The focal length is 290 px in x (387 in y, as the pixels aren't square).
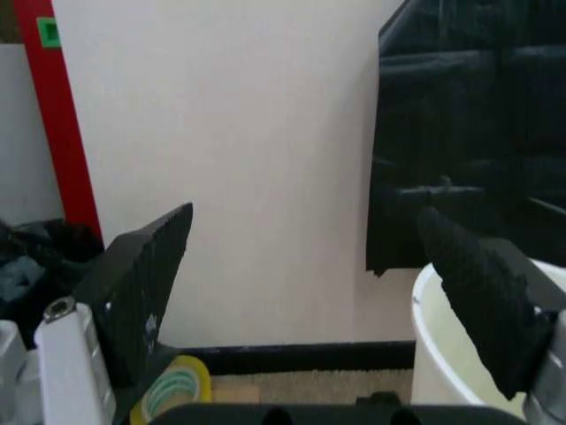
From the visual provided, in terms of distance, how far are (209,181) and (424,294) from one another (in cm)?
34.5

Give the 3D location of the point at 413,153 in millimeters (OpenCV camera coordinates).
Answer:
(190, -67, 416)

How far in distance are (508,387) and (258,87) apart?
0.42 metres

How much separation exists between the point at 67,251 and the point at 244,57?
408 mm

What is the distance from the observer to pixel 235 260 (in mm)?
527

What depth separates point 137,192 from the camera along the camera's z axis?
0.49m

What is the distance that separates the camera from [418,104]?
39.4 cm

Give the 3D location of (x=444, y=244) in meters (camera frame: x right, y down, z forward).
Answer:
(0.058, 0.008, 0.103)

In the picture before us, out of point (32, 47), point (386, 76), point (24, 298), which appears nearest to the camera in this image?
point (386, 76)

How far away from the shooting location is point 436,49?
1.233 ft

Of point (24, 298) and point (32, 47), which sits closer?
point (24, 298)

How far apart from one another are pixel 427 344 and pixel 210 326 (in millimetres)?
415

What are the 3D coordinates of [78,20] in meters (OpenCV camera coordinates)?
(-0.298, -0.211, 0.411)

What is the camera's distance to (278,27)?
0.41m

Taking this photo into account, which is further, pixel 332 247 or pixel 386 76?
pixel 332 247

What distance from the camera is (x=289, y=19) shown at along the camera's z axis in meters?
0.41

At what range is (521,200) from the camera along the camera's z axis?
435 millimetres

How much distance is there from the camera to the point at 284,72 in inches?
17.06

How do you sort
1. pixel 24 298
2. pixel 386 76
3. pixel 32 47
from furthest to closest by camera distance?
pixel 32 47 → pixel 24 298 → pixel 386 76

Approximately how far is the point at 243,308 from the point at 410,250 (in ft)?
1.02

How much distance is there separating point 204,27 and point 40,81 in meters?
0.41

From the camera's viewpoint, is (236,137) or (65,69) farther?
(65,69)

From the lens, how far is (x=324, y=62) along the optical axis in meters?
0.43
